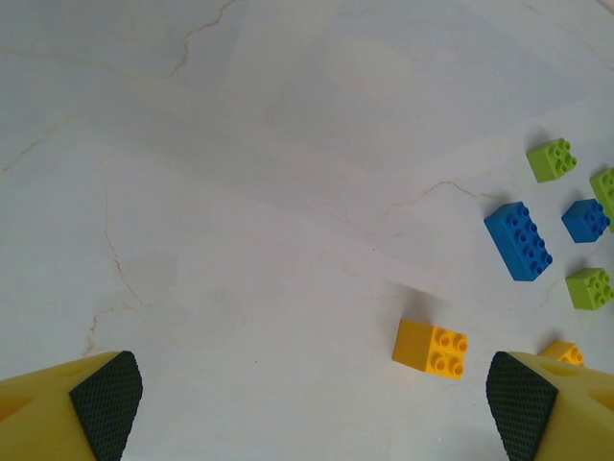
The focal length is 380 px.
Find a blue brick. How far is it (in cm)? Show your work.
Position in the image: (518, 241)
Endpoints: (501, 206), (536, 277)
Size in pixels = sqrt((536 - 501)**2 + (277 - 206)**2) = 79 px
Real size ~ 6.8 cm
Distance = focal length * real size / size in pixels = 380 * 6.8 / 79 = 32.7 cm
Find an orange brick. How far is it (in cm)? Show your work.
Position in the image: (429, 347)
Endpoints: (397, 341), (465, 358)
Size in pixels = sqrt((465 - 397)**2 + (358 - 341)**2) = 70 px
Real size ~ 4.8 cm
Distance = focal length * real size / size in pixels = 380 * 4.8 / 70 = 26.1 cm
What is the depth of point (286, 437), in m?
0.248
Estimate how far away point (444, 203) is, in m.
0.316
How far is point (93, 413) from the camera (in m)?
0.076
